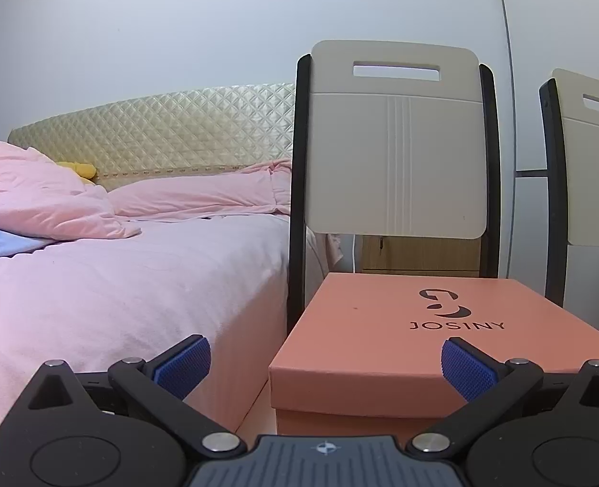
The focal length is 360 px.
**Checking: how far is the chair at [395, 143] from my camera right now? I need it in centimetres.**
roughly 53.7 centimetres

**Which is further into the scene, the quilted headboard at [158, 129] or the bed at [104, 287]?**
the quilted headboard

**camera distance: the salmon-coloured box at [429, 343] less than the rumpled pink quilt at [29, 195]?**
yes

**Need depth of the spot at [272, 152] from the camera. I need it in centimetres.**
roughly 130.8 centimetres

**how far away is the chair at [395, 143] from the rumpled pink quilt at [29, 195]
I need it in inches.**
roughly 28.8 inches

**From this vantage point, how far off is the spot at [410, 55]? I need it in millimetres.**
roughly 529 millimetres

